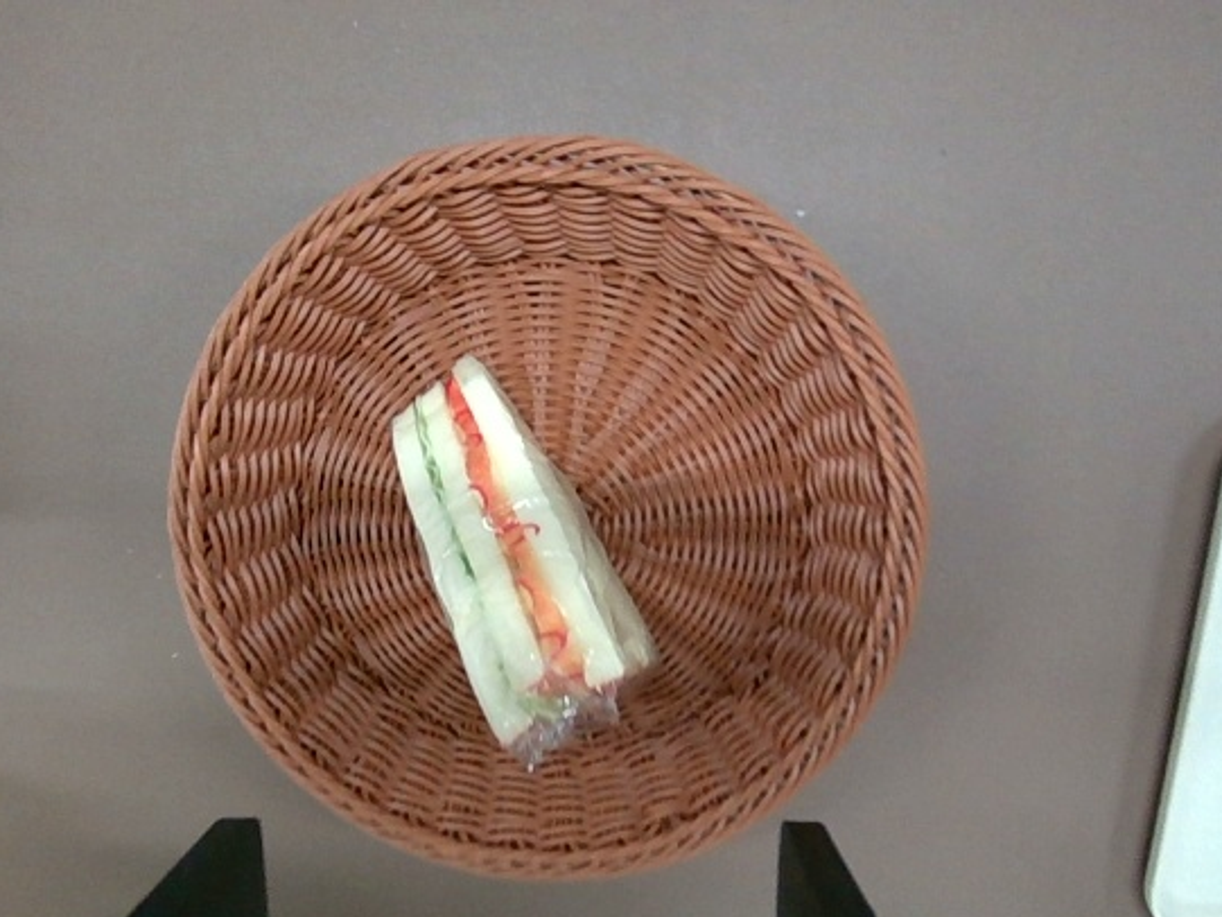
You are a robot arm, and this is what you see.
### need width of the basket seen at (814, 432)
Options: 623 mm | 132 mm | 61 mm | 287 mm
287 mm

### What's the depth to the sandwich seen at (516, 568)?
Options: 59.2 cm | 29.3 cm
29.3 cm

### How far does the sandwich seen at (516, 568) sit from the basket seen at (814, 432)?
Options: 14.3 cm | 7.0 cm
14.3 cm

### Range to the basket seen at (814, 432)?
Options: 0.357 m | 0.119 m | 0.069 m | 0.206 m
0.357 m

